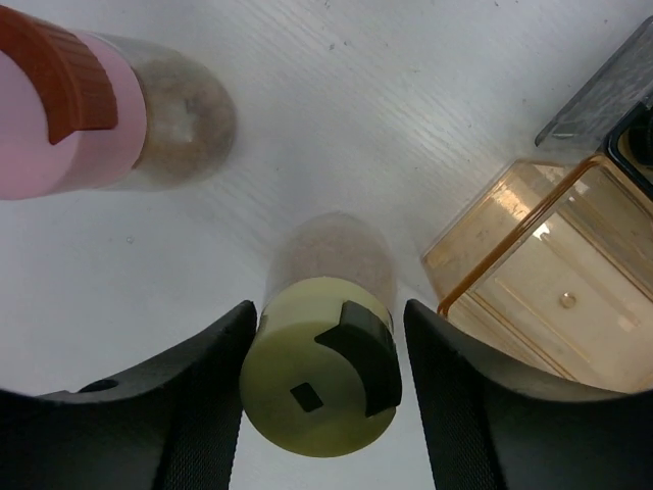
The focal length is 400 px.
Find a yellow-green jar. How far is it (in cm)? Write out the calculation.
Pixel: (321, 383)
Edges: (253, 341), (392, 332)
Size in pixels = √((392 − 253)² + (341 − 332)²) = 139 px
True size ≈ 3.9 cm
Depth = focal length × true size ÷ size in pixels = 400 × 3.9 ÷ 139 = 11.2 cm
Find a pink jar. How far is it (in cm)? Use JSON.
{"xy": [61, 133], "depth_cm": 9.8}
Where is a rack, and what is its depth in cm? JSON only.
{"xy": [542, 276], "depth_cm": 21.2}
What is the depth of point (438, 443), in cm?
10.9
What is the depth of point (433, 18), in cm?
18.2
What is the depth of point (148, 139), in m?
0.13
